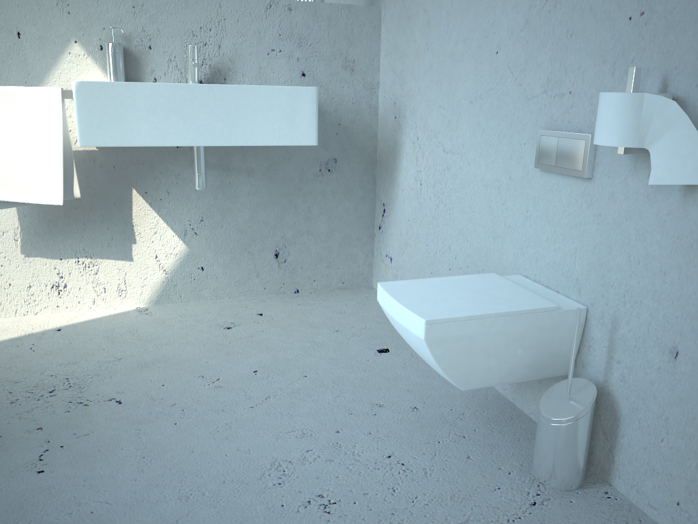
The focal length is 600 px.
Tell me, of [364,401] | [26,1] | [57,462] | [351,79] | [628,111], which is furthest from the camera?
[351,79]

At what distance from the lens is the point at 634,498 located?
135cm

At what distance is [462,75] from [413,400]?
40.7 inches

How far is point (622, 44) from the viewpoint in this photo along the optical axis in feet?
4.26

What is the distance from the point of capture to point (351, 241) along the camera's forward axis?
2.75 m

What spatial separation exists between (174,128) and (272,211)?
68 centimetres

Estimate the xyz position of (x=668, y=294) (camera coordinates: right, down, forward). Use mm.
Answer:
(649, 66, 1228)

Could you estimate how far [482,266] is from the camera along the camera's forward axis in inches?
74.9

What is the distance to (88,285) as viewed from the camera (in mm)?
2434

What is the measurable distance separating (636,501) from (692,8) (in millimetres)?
1032

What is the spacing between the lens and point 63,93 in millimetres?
2052

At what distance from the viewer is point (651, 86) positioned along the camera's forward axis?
1232mm

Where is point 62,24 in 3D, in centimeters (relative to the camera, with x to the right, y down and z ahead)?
(-103, -85, 217)

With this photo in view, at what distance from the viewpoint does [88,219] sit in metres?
2.37

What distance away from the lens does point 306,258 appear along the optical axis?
2.71 m

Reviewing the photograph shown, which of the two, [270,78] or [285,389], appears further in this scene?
[270,78]

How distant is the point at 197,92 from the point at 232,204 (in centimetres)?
62

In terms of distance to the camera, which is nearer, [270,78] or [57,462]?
[57,462]

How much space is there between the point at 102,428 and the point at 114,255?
3.26 feet

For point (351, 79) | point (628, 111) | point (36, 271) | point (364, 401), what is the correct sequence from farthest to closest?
point (351, 79) > point (36, 271) > point (364, 401) > point (628, 111)

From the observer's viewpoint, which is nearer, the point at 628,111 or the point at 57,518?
the point at 628,111

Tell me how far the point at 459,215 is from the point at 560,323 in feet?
2.20

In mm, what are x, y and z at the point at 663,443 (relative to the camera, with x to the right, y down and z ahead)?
(658, 379, 1265)
